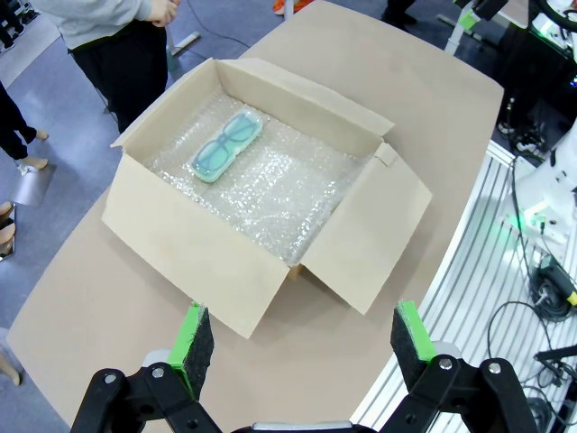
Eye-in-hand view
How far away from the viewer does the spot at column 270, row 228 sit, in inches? About 21.0 in from the camera.
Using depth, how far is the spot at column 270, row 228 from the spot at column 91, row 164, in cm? Estimated: 168.1 cm.
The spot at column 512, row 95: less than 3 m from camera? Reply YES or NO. YES
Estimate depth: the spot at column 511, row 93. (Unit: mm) Roughly 1520 mm from the viewpoint.
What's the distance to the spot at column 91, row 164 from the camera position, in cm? 170.2 cm.
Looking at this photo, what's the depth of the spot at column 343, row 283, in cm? 43.7 cm or so.
